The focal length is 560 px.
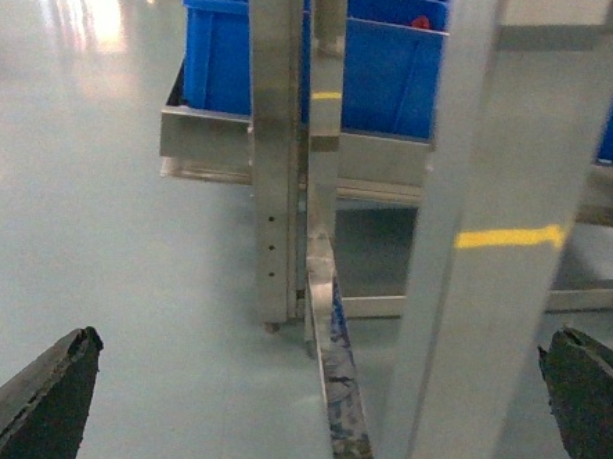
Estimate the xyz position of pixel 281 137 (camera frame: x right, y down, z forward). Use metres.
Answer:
(-0.034, -0.123, 0.736)

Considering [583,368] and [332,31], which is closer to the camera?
[583,368]

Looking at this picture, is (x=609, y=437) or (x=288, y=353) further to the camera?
(x=288, y=353)

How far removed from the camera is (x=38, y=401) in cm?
7.8

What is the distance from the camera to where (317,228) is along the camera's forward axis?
2.478 ft

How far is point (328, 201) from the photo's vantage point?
737 mm

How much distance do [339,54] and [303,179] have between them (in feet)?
0.67

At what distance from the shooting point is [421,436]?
230 millimetres

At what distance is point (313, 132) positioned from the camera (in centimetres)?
68.2

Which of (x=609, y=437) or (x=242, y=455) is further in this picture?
(x=242, y=455)

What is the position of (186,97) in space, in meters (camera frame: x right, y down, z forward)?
(-0.181, -0.198, 0.816)

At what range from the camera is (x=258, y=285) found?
0.86 m

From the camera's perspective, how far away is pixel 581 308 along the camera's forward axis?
98.5cm

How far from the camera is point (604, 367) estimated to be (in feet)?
0.29

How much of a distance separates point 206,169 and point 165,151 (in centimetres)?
6.9

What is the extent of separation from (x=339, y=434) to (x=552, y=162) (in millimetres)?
436

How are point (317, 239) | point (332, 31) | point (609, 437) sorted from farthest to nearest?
point (317, 239) > point (332, 31) > point (609, 437)

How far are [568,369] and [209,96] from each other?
764 mm

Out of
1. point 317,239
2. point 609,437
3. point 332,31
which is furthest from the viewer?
point 317,239

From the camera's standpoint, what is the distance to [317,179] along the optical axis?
0.72 meters

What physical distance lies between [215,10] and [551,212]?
652mm

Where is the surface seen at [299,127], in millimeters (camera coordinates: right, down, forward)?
(-11, -136, 741)

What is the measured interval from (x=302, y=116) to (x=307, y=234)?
16.1cm
